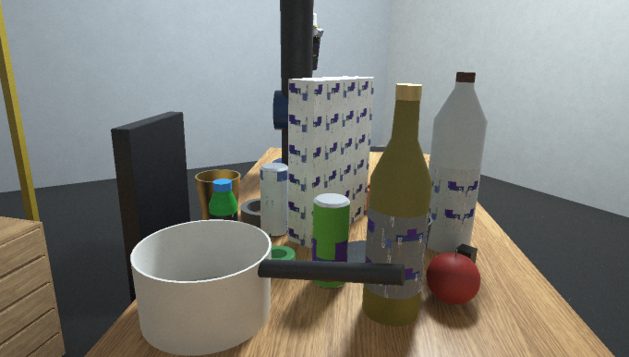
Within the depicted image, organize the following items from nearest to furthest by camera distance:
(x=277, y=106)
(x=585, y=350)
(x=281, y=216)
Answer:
(x=585, y=350)
(x=281, y=216)
(x=277, y=106)

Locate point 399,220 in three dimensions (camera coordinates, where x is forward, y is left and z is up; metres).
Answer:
(0.469, -0.100, -0.050)

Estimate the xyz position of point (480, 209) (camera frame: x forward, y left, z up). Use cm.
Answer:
(91.6, -38.4, -7.2)

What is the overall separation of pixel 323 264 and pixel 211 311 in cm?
13.4

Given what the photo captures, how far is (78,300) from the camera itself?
186.4 cm

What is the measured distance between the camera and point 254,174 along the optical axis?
114.2 centimetres

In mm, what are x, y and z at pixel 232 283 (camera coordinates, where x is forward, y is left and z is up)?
(444, 91, -117)

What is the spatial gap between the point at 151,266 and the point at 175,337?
12.4cm

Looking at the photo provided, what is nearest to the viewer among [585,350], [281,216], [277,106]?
[585,350]

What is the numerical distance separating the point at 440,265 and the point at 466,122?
0.239m

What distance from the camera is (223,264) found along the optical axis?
0.604 metres

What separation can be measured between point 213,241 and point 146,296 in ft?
0.509

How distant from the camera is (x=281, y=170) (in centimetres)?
71.4

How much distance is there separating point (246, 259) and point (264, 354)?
15.9 cm

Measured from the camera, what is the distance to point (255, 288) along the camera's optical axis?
47.2 centimetres

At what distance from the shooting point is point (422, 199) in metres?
0.467

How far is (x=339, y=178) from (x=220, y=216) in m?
0.231

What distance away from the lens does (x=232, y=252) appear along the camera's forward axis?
0.595 metres

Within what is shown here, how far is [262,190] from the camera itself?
729mm

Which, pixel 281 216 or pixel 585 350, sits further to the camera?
pixel 281 216

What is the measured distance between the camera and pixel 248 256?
0.585 metres

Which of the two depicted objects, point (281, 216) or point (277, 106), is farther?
point (277, 106)
